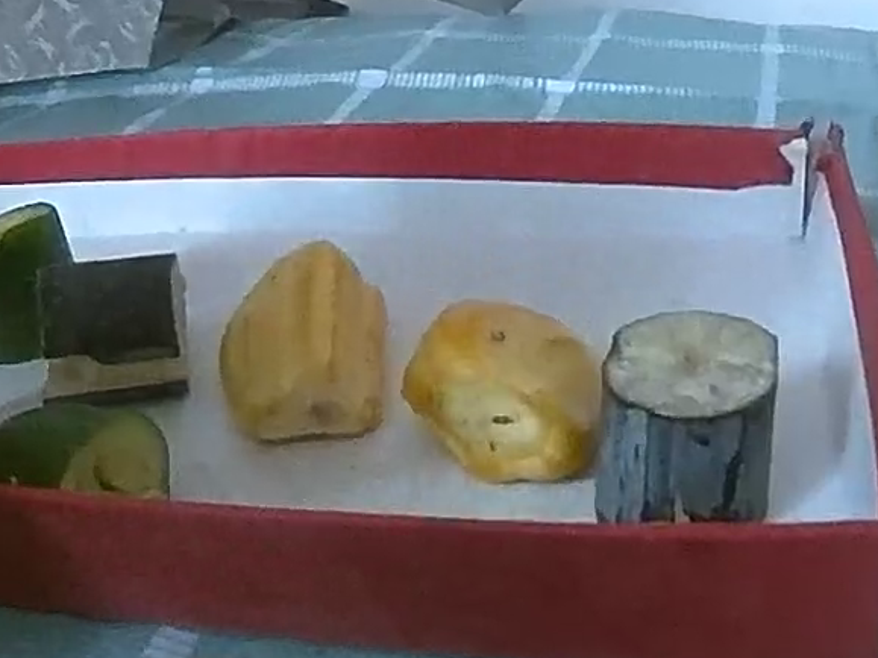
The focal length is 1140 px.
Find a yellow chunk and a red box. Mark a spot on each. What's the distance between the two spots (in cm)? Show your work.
Yellow chunk: pixel (304, 343), depth ≈ 25.0 cm
Red box: pixel (801, 604), depth ≈ 17.5 cm
Offset in the image plane ≈ 10.2 cm
Depth offset = 25.0 - 17.5 = 7.5 cm
Straight-line distance = √(offset in the image plane² + depth offset²) = √(10.2² + 7.5²) = 12.7 cm
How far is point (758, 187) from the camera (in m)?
0.327
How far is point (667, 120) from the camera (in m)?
0.448
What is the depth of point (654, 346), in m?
0.221
